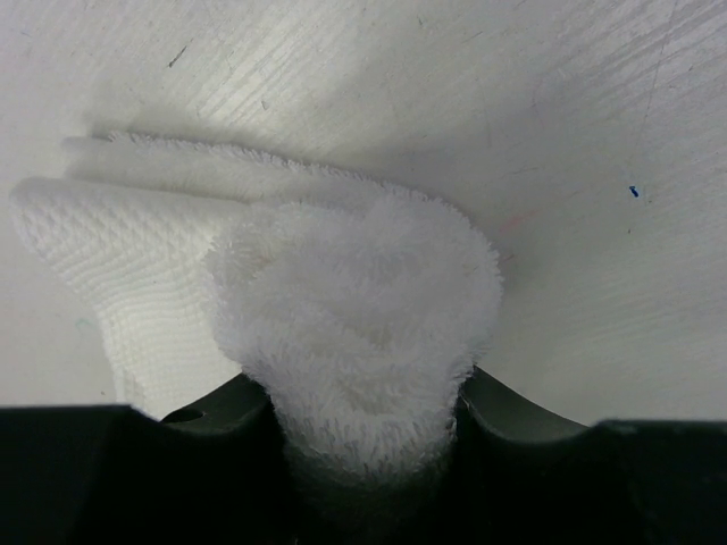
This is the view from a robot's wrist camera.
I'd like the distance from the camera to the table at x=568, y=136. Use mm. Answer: 123 mm
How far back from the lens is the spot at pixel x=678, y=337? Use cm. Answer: 15.4 cm
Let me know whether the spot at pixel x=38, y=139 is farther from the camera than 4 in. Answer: yep
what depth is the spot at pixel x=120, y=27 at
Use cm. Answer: 13.3 cm
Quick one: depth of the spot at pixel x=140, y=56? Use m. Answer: 0.137 m
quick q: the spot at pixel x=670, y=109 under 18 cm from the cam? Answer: yep
